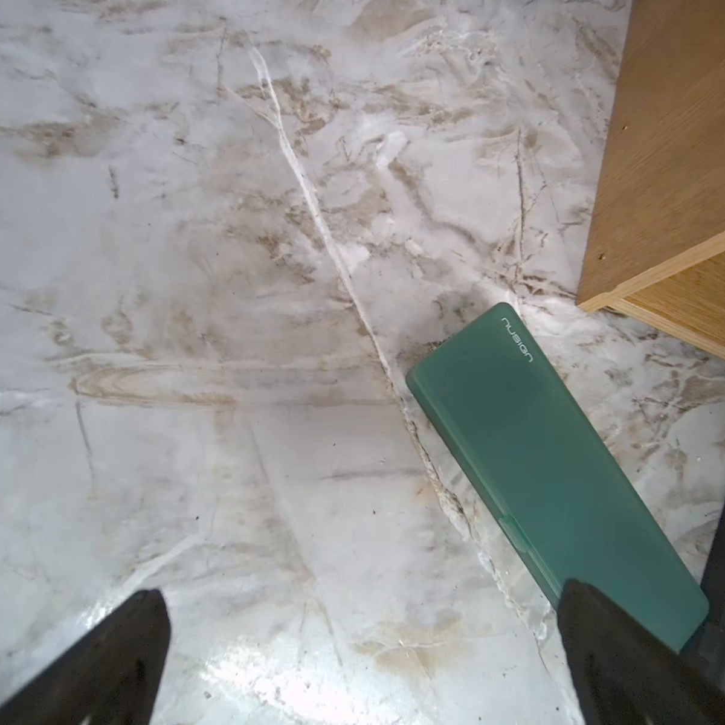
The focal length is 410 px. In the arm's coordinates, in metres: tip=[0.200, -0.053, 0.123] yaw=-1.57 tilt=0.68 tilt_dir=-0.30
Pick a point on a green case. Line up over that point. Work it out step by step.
Green case: at (570, 512)
Spot straight below the gripper: (310, 525)
Gap right in the image ≈ 0.134 m
Gap up in the image ≈ 0.005 m
Image right, in the arm's axes = (cos(yaw), sin(yaw)) = (cos(-1.57), sin(-1.57)) = (0.001, -1.000)
Image up, in the arm's axes = (-sin(yaw), cos(yaw)) = (1.000, 0.001)
Move = gap right × image right + gap up × image up = 0.134 × (0.001, -1.000) + 0.005 × (1.000, 0.001) = (0.005, -0.134) m
Target = tip + move = (0.200, -0.053) + (0.005, -0.134) = (0.205, -0.187) m
Distance to move = √(0.005² + (-0.134)²) = 0.134 m
Already lined up (within 0.02 m)? 0.134 ≥ 0.02, so no
